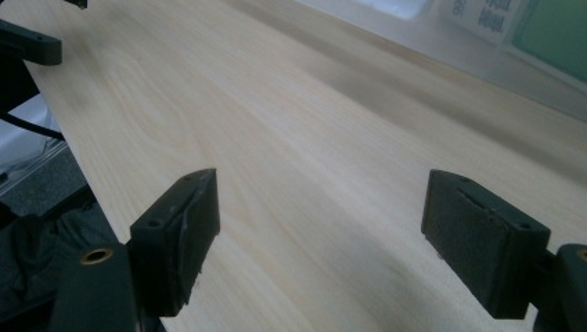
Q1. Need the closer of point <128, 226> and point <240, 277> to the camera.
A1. point <240, 277>

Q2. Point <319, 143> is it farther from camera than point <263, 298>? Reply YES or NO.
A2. YES

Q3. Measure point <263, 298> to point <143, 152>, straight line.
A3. around 0.133 m

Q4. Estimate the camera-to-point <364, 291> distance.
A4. around 0.132 m

